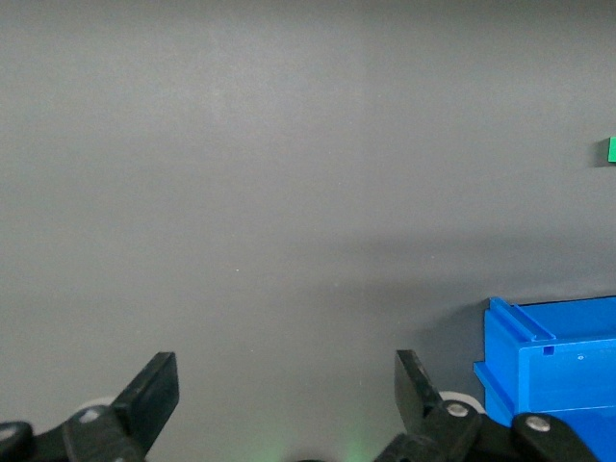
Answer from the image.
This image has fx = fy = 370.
Checking: how far is the surface at column 292, row 296 from the surface at column 241, row 274? (Unit: mm)
90 millimeters
What is the depth value of the surface at column 241, row 274? (Unit: mm)
601 millimeters
The surface at column 542, row 248 — depth? (Unit: mm)
577 millimeters
Which one's nearer, the surface at column 445, row 316 or the surface at column 364, row 51?
the surface at column 364, row 51
From the camera, how far is the surface at column 205, row 318? (Unit: mm)
620 millimeters
Guess how far the surface at column 292, row 296 is from the lens. (Unit: mm)
608 millimeters
